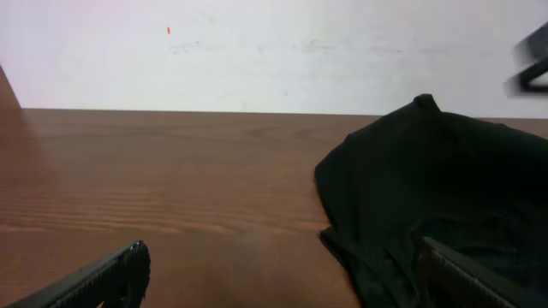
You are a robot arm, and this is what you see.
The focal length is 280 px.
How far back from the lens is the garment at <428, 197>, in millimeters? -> Estimated at 371 mm.
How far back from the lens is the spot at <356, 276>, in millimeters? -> Estimated at 271 mm.
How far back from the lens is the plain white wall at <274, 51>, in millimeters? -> Estimated at 548 mm.
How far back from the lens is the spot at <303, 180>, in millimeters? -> Estimated at 411 mm.
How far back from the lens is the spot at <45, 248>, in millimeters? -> Estimated at 295 mm.
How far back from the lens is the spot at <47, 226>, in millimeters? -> Estimated at 321 mm.
